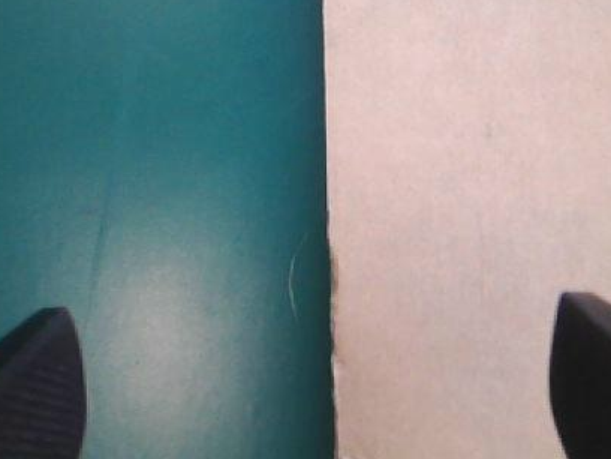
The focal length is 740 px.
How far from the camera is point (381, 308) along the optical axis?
0.240 m

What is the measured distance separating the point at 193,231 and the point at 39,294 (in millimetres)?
59

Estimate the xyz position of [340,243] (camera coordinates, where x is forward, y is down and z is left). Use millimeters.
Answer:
(241, 5, -11)

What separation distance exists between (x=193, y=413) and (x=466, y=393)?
0.088 metres

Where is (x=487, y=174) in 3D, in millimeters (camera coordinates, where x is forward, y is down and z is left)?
(236, -18, -58)

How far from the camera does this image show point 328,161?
0.243 metres

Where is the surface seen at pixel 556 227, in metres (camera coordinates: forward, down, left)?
(0.232, -0.001, -0.078)

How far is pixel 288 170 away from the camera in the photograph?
24.8cm

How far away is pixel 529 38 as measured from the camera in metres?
0.235

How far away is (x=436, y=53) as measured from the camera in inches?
9.43

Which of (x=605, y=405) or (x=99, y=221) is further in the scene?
(x=99, y=221)

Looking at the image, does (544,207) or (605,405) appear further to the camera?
(544,207)

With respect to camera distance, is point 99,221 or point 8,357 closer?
point 8,357

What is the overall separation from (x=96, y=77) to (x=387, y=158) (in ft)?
0.353

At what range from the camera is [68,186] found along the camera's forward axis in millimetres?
261

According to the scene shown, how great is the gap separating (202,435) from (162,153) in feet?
0.310

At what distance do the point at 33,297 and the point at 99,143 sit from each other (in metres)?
0.058

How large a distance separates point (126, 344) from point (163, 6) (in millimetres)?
118

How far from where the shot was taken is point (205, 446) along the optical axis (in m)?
0.250

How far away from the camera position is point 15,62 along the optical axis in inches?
10.49

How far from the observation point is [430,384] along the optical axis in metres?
0.237
